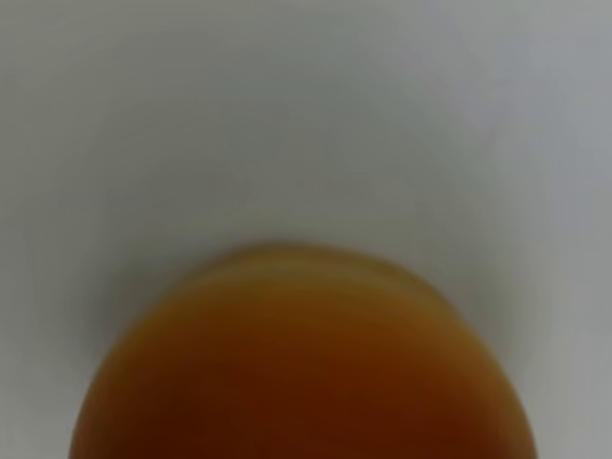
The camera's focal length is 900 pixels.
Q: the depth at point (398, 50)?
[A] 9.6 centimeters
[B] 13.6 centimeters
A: [B] 13.6 centimeters
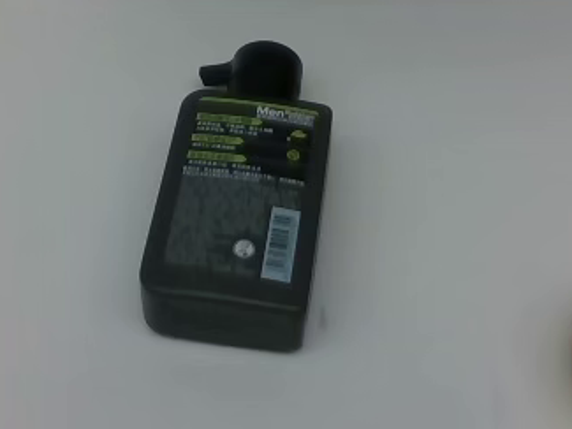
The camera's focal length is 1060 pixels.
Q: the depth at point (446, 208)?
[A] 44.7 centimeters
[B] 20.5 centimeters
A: [A] 44.7 centimeters
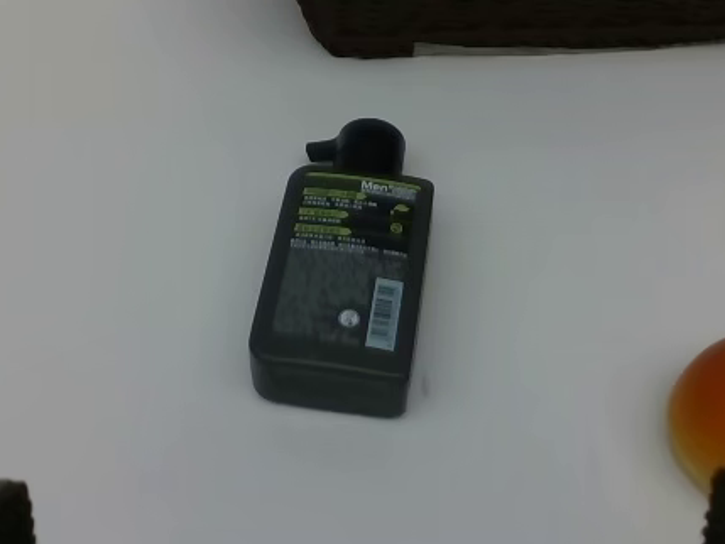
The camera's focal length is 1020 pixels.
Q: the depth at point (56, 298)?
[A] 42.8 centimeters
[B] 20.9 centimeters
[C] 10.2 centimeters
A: [A] 42.8 centimeters
